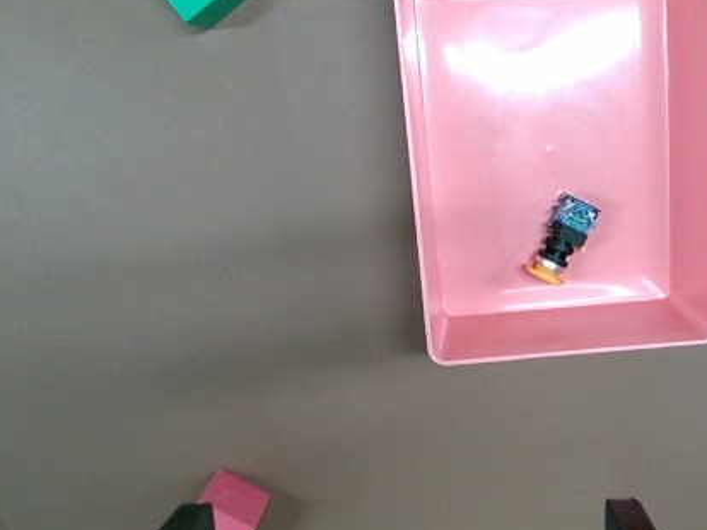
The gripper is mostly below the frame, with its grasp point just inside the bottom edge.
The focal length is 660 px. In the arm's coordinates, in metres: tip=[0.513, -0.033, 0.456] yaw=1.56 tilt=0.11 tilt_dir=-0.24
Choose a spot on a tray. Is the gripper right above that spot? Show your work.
Tray: pixel (419, 166)
Going straight down, the gripper lands at: (449, 224)
Offset right in the image ≈ -0.023 m
Offset up in the image ≈ 0.058 m
Image right, in the arm's axes = (cos(yaw), sin(yaw)) = (cos(1.56), sin(1.56)) = (0.011, 1.000)
Image up, in the arm's axes = (-sin(yaw), cos(yaw)) = (-1.000, 0.011)
Move = offset right · image right + offset up · image up = -0.023 · (0.011, 1.000) + 0.058 · (-1.000, 0.011) = (-0.058, -0.022) m
Target = tip + move = (0.513, -0.033) + (-0.058, -0.022) = (0.455, -0.055) m
Length of the move = √((-0.058)² + (-0.022)²) = 0.062 m
Lined up (within 0.02 m)? 0.062 ≥ 0.02, so no
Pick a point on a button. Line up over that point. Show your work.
Button: pixel (564, 240)
Going straight down, the gripper lands at: (449, 224)
Offset right in the image ≈ 0.102 m
Offset up in the image ≈ -0.011 m
Image right, in the arm's axes = (cos(yaw), sin(yaw)) = (cos(1.56), sin(1.56)) = (0.011, 1.000)
Image up, in the arm's axes = (-sin(yaw), cos(yaw)) = (-1.000, 0.011)
Move = offset right · image right + offset up · image up = 0.102 · (0.011, 1.000) + (-0.011) · (-1.000, 0.011) = (0.012, 0.102) m
Target = tip + move = (0.513, -0.033) + (0.012, 0.102) = (0.525, 0.069) m
Length of the move = √(0.012² + 0.102²) = 0.103 m
Lined up already (within 0.02 m)? 0.103 ≥ 0.02, so no
